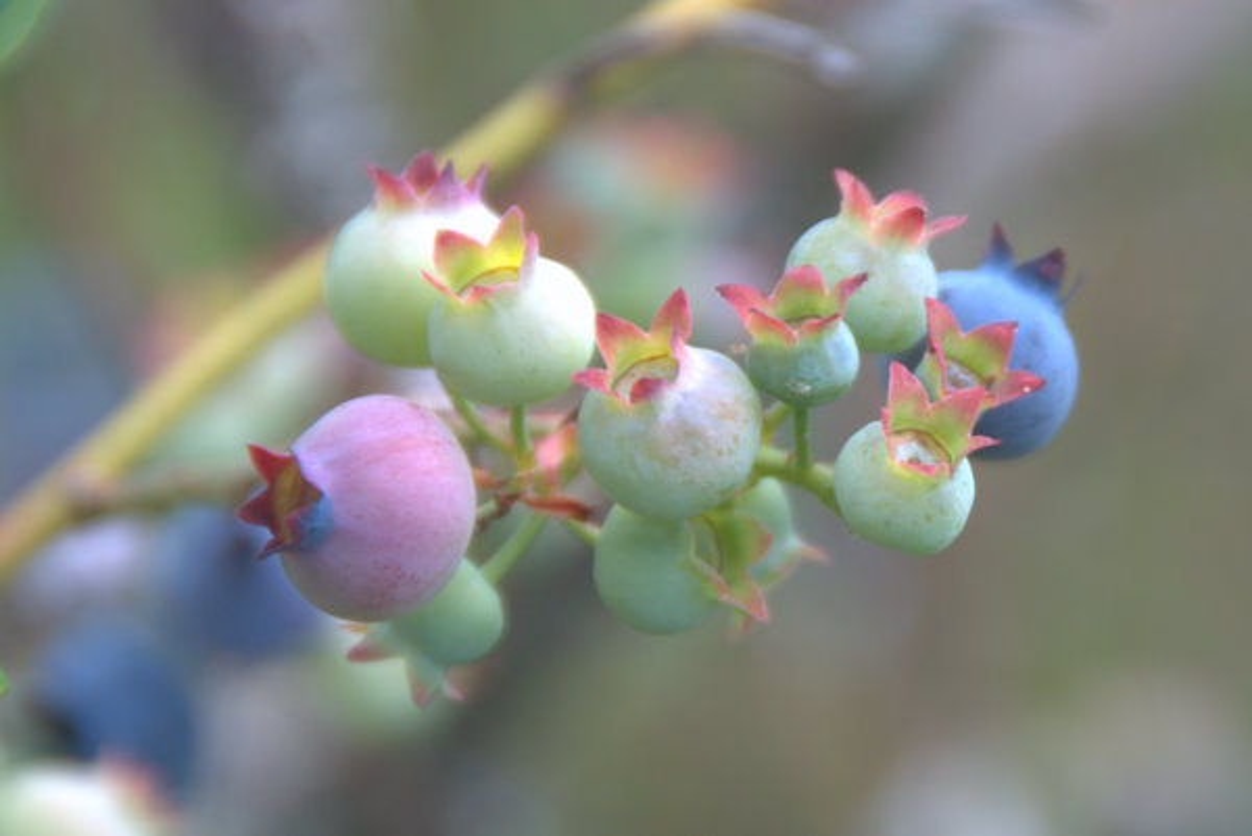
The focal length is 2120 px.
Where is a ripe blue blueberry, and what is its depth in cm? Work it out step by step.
Pixel: (1029, 340)
Opposite edges: (998, 226), (1040, 447)
Size in the image = sqrt((1040 - 998)**2 + (447 - 226)**2) = 225 px
Actual size ~ 1.3 cm
Depth = focal length * actual size / size in the image = 2120 * 1.3 / 225 = 12.2 cm
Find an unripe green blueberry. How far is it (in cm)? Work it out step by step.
Pixel: (666, 418)
Opposite edges: (631, 324), (695, 513)
Size in the image = sqrt((695 - 631)**2 + (513 - 324)**2) = 200 px
Actual size ~ 1.0 cm
Depth = focal length * actual size / size in the image = 2120 * 1.0 / 200 = 10.6 cm
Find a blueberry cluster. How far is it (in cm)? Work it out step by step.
Pixel: (641, 418)
Opposite edges: (266, 474), (1073, 349)
Size in the image = sqrt((1073 - 266)**2 + (474 - 349)**2) = 817 px
Actual size ~ 4.3 cm
Depth = focal length * actual size / size in the image = 2120 * 4.3 / 817 = 11.2 cm
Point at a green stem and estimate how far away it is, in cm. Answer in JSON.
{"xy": [798, 476], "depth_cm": 11.7}
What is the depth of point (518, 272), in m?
0.113
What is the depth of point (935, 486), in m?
0.108
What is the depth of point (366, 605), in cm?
10.9
